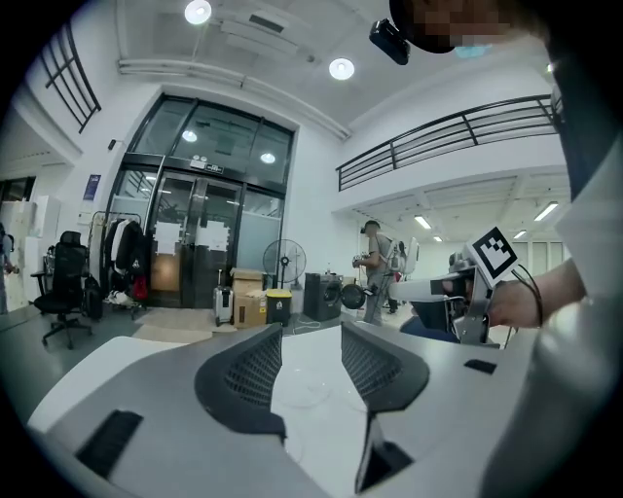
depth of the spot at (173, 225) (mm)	1993
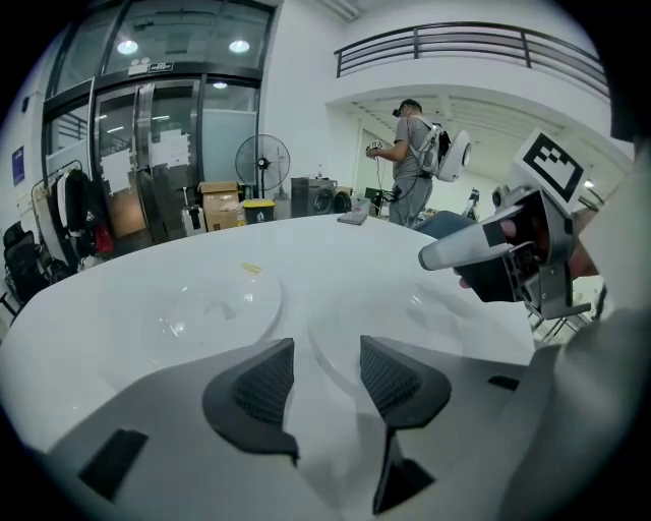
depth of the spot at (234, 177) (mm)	2113
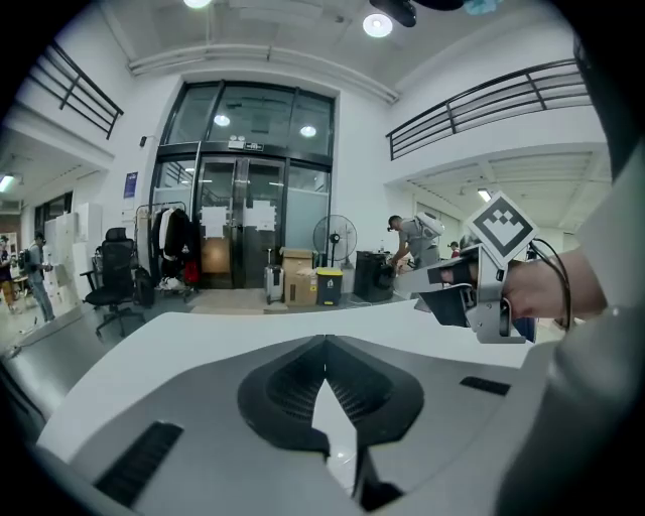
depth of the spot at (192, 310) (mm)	1659
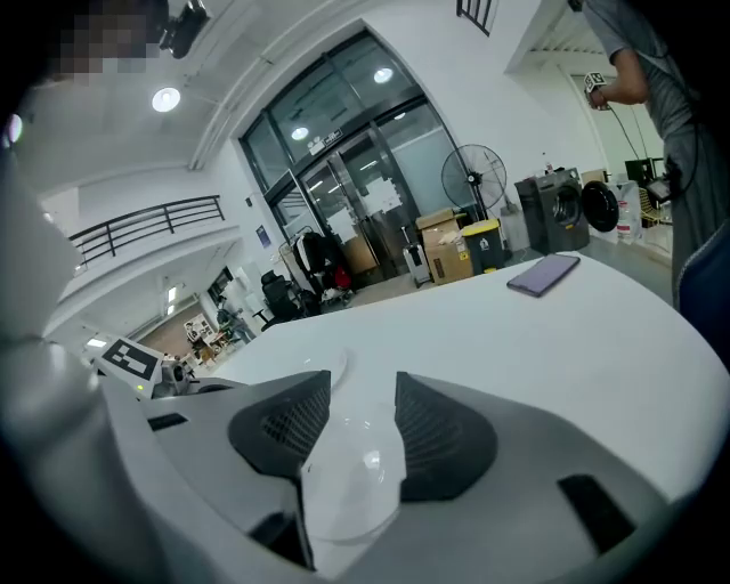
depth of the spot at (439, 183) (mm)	2186
